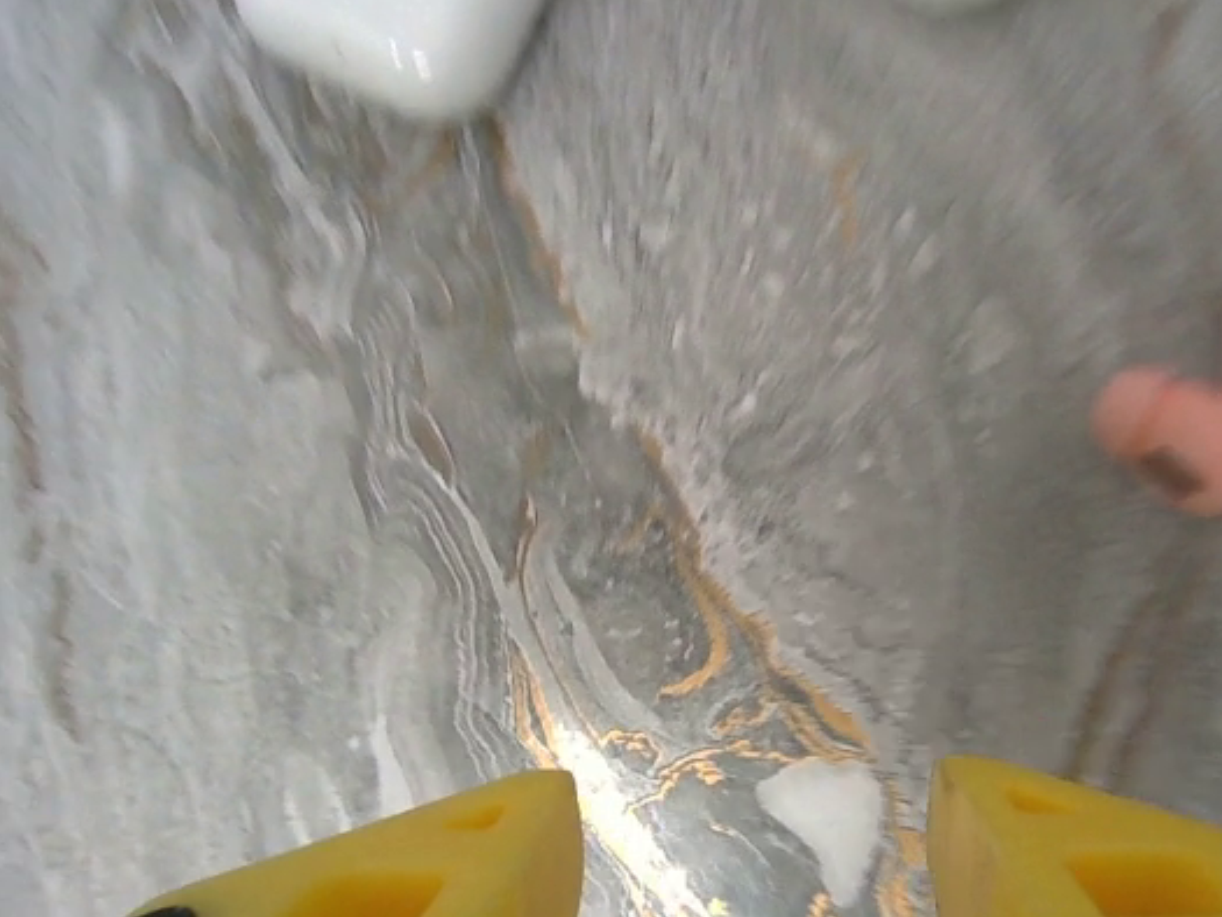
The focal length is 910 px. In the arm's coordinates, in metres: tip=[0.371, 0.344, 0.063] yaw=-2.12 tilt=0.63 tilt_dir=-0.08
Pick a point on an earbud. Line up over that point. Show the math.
Earbud: pixel (1197, 438)
Where the gripper would land: (847, 727)
Error right in the image ≈ 0.050 m
Error up in the image ≈ 0.040 m
Image right, in the arm's axes = (cos(yaw), sin(yaw)) = (cos(-2.12), sin(-2.12)) = (-0.522, -0.853)
Image up, in the arm's axes = (-sin(yaw), cos(yaw)) = (0.853, -0.522)
Move = error right × image right + error up × image up = 0.050 × (-0.522, -0.853) + 0.040 × (0.853, -0.522) = (0.008, -0.064) m
Goal = tip + move = (0.371, 0.344) + (0.008, -0.064) = (0.379, 0.280) m
Length of the move = √(0.008² + (-0.064)²) = 0.064 m
Lined up already (within 0.02 m)? 0.064 ≥ 0.02, so no
